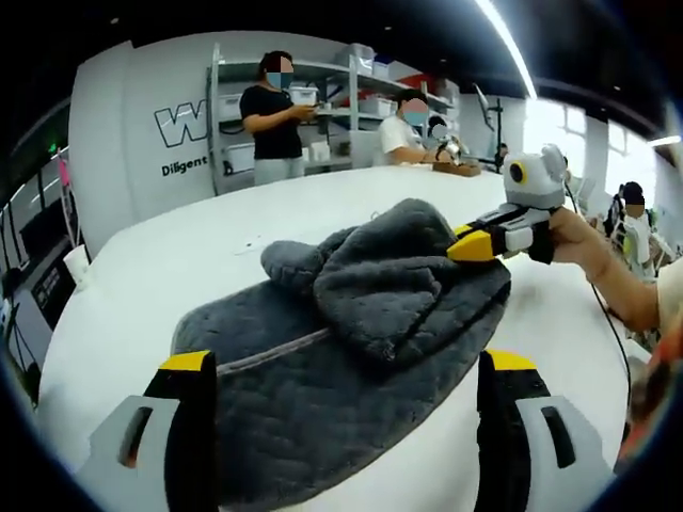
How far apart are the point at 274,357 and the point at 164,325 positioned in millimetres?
156

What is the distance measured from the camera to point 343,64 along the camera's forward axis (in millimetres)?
2101

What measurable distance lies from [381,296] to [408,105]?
5.289ft

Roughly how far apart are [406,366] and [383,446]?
6.5 centimetres

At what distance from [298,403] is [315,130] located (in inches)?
121.75

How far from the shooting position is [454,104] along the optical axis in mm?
3613

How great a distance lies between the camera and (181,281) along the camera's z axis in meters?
0.273

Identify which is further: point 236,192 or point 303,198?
point 236,192

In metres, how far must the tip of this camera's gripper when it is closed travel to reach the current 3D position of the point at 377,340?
0.032

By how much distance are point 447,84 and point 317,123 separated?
10.855ft

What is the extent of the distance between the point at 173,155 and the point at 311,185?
201.5 centimetres

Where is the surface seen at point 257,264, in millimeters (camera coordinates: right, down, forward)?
(-128, 12, 310)

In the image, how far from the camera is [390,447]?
3.96 inches

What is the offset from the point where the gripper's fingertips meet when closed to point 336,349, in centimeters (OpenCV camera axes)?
(-0.6, 2.5, 4.7)

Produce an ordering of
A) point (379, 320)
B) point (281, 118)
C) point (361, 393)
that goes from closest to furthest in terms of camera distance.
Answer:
point (361, 393)
point (379, 320)
point (281, 118)

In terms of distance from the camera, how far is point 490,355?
0.088 metres

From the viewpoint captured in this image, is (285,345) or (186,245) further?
(186,245)

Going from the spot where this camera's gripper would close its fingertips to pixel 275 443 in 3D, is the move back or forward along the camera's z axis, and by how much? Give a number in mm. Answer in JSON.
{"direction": "back", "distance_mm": 27}

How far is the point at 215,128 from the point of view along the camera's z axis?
1410 mm

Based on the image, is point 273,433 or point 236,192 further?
point 236,192

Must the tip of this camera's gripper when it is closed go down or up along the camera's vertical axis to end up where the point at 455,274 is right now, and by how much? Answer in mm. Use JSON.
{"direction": "up", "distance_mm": 32}

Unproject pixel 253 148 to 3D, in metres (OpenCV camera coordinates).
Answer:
(-0.909, -1.040, 1.904)

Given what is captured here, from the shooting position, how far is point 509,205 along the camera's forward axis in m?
0.232

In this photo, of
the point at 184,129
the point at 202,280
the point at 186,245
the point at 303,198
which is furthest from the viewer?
the point at 184,129

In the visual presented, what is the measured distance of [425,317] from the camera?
17.2cm

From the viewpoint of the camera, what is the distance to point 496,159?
1.629 meters

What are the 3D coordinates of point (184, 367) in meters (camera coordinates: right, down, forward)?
(-0.076, 0.052, 0.076)
